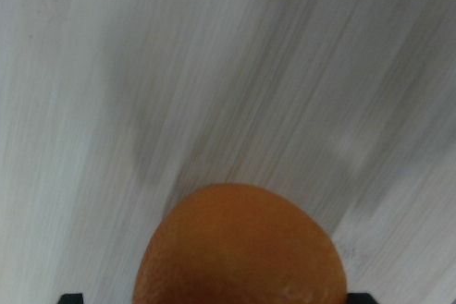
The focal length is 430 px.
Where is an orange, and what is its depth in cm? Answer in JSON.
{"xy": [240, 290], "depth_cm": 13.1}
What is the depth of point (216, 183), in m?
0.18
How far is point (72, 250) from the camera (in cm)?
19.7
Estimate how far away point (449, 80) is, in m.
0.16
